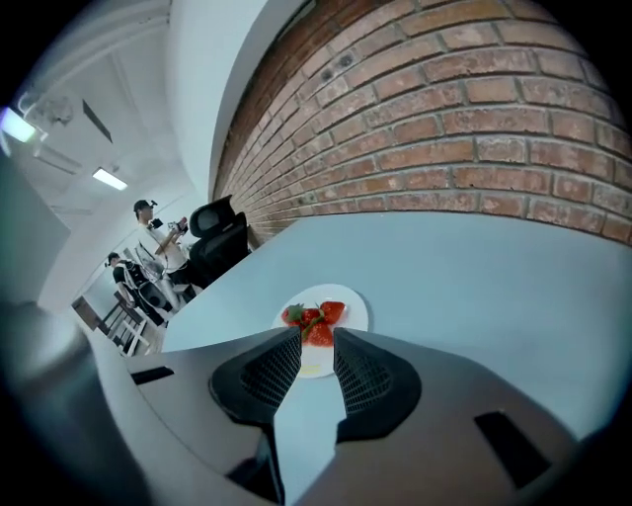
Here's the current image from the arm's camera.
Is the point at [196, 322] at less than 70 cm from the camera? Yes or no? Yes.
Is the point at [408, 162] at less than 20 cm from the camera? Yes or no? No.
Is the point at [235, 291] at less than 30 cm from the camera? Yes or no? No.
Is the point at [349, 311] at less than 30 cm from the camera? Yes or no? Yes.
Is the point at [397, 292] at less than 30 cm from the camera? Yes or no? Yes.
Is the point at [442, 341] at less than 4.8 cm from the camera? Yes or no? No.
